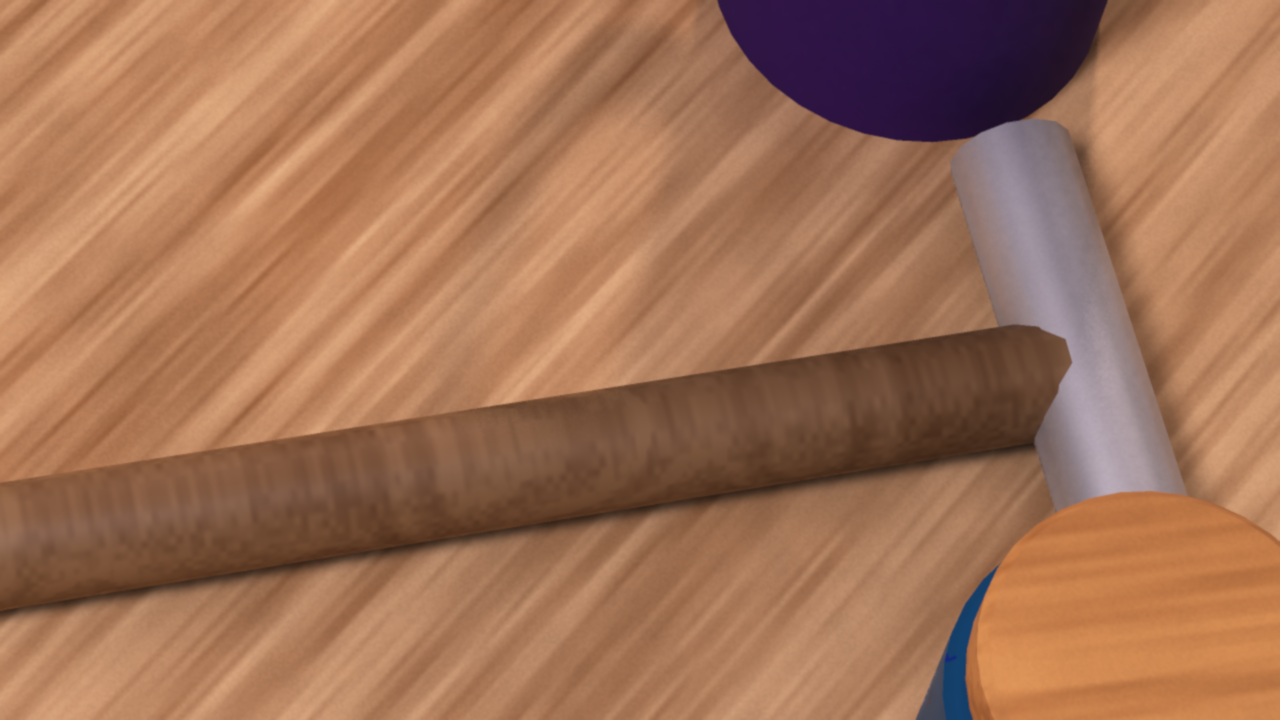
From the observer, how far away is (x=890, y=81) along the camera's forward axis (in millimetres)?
861

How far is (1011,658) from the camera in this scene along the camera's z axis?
69.2 centimetres

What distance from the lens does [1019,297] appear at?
84.0 cm

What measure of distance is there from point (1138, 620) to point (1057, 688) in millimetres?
20

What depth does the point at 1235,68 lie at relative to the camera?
900 mm

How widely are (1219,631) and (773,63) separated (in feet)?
0.731

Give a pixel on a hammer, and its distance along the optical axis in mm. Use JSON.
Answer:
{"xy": [662, 429], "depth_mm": 812}

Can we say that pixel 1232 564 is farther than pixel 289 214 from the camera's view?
No

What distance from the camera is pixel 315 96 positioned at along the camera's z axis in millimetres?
870

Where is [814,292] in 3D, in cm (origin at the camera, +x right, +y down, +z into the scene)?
(3.7, -1.4, 86.0)

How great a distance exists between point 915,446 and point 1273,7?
154 millimetres

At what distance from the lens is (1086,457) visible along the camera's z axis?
820 millimetres

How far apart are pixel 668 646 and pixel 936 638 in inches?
2.18

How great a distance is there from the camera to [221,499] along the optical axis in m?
0.794

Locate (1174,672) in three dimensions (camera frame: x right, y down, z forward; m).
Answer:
(0.092, 0.054, 0.694)

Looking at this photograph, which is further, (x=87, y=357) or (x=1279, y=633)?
(x=87, y=357)

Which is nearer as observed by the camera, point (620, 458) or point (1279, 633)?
point (1279, 633)

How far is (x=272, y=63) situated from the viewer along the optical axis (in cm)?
87.3
